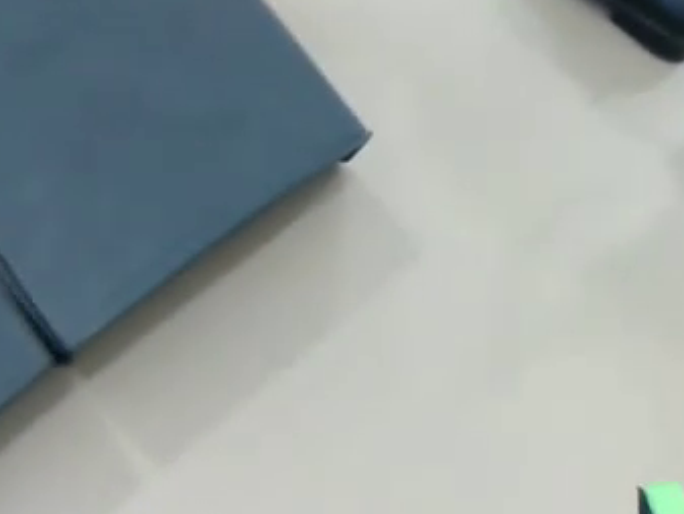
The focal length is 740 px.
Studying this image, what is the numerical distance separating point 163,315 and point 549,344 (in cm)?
24.4

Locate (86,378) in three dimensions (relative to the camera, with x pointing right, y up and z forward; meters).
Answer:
(-0.154, -0.070, 0.419)

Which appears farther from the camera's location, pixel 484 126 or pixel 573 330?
pixel 484 126

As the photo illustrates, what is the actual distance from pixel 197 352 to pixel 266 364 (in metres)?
0.042

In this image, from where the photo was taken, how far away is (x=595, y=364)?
45.6 cm

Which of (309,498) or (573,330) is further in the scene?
(573,330)

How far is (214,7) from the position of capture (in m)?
0.428

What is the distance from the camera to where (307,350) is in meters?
0.442

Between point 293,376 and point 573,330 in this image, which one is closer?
point 293,376

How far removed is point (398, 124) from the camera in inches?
20.29

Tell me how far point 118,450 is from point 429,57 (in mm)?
355

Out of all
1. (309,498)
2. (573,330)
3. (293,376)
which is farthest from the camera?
(573,330)

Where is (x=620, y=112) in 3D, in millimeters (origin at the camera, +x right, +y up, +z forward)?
(217, 117, 547)

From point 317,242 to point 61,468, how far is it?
0.691 ft

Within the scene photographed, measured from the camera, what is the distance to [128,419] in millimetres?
413

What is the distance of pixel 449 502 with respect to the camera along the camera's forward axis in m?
0.411

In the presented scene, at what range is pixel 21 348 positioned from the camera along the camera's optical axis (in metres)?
0.355

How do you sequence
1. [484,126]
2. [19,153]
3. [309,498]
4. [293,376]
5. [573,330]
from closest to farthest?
[19,153], [309,498], [293,376], [573,330], [484,126]

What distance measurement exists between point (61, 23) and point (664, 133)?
1.465 ft

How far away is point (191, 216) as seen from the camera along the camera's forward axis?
1.302 ft

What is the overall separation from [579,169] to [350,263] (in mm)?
188

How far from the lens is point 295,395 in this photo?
0.429 meters

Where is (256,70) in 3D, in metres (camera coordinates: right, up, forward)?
(-0.052, 0.111, 0.427)
